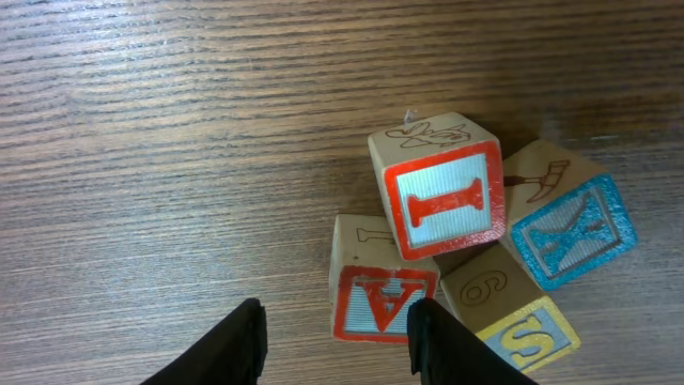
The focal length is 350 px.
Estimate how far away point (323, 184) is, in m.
0.120
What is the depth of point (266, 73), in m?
0.104
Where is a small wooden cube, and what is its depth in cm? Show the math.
Pixel: (435, 155)
Edge pixels: (383, 199), (501, 169)
Size in pixels = √((501 − 383)² + (199 − 169)²) = 122 px
Actual size ≈ 3.0 cm
Distance from the camera = focal length × actual size / size in pixels = 350 × 3.0 / 122 = 8.6 cm
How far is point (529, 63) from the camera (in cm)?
10.6
